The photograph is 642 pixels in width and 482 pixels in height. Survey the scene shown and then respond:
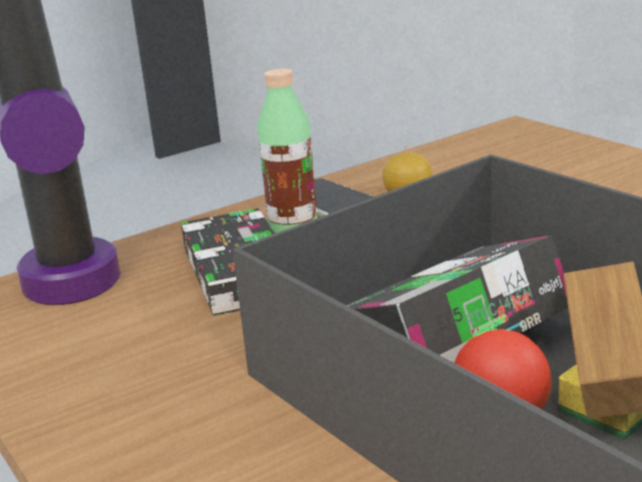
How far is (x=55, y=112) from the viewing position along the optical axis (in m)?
0.887

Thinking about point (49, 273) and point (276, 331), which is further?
point (49, 273)

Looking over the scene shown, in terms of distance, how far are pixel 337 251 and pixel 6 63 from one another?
360mm

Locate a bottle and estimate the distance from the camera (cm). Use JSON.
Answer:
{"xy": [285, 155], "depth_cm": 103.2}

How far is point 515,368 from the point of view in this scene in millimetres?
664

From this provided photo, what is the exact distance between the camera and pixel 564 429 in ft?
1.681

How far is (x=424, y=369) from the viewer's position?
59.9 centimetres

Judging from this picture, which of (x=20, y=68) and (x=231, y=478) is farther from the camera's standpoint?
(x=20, y=68)

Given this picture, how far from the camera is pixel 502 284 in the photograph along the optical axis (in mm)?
758

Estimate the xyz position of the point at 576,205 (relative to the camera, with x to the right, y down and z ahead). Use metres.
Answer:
(0.228, -0.031, 0.847)

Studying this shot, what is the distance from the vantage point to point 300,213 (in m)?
1.063

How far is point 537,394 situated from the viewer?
0.669 m

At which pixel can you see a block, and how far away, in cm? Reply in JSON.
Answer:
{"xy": [612, 342], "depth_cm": 67.7}

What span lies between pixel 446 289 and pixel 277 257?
147 millimetres

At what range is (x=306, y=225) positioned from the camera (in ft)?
2.611

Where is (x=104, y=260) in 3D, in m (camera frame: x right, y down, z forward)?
(-0.225, 0.021, 0.969)

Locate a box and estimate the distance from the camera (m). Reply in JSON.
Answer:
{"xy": [473, 295], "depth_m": 0.741}

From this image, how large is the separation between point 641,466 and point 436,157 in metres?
0.832

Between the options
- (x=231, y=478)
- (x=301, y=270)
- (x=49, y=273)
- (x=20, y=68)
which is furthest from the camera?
(x=49, y=273)

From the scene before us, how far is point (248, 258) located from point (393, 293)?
121 mm
